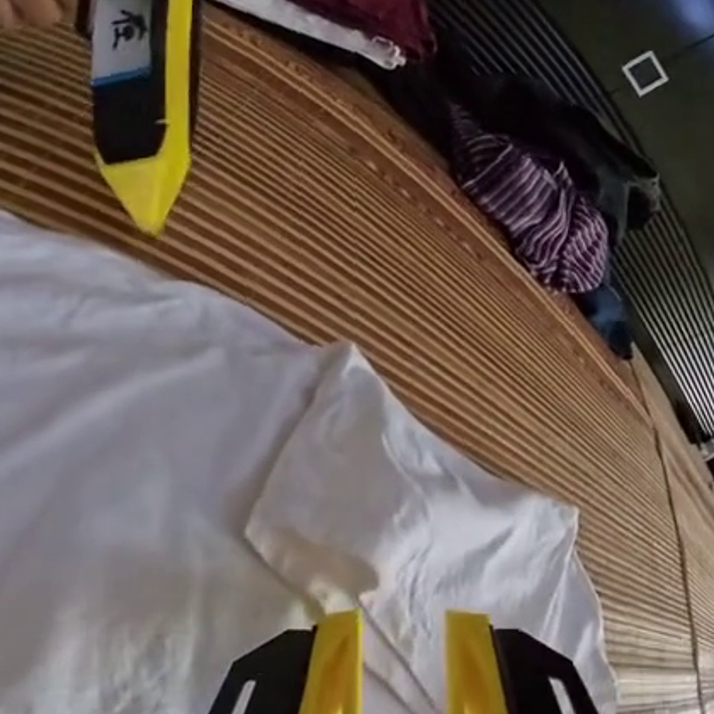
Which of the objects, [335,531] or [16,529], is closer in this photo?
[16,529]

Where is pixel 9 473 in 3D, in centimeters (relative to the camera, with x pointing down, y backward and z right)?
(3.2, -16.4, -14.0)

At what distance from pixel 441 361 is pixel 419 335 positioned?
0.098 ft

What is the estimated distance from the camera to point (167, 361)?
0.24 metres

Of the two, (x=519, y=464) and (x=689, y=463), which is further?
(x=689, y=463)

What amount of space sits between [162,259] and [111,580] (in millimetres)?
183

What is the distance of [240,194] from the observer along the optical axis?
35.1 centimetres

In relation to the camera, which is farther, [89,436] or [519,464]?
[519,464]

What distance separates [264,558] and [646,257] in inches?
54.81

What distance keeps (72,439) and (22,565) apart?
0.06 m

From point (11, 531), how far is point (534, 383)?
0.52m

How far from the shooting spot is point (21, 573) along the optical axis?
146 millimetres

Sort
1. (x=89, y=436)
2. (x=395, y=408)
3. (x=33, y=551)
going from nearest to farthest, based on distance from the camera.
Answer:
(x=33, y=551) < (x=89, y=436) < (x=395, y=408)

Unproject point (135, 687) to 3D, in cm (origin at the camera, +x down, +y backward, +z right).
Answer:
(12.1, -14.8, -9.4)

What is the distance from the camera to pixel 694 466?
1299 millimetres

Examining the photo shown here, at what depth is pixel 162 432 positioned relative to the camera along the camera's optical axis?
21.7cm

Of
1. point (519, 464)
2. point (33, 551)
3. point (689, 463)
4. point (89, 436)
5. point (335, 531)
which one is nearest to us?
point (33, 551)

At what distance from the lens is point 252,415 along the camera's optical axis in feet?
0.83

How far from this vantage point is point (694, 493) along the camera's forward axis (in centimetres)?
109.7

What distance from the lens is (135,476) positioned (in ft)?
0.65

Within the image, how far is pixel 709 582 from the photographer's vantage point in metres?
0.87

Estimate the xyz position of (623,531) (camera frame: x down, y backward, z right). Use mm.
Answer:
(213, -561, 366)

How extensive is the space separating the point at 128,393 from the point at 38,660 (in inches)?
4.80
